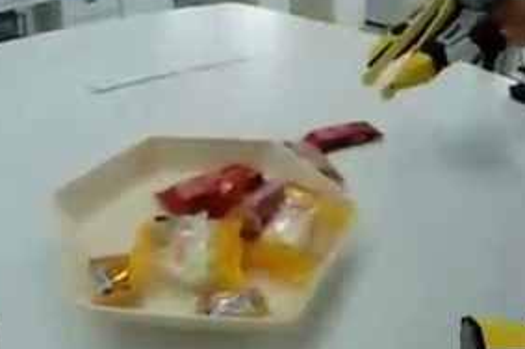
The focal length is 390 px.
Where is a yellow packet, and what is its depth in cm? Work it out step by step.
Position in the image: (303, 232)
Edges: (271, 220), (324, 257)
Apparent size = √((324 - 271)² + (257 - 220)²) = 65 px
Actual size ≈ 4.3 cm
Distance from the camera = focal length × actual size / apparent size = 390 × 4.3 / 65 = 25.8 cm
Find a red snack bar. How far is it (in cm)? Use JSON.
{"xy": [327, 140], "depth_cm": 40.0}
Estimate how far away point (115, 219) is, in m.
0.293
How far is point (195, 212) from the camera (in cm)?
29.8
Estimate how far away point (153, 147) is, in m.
0.351
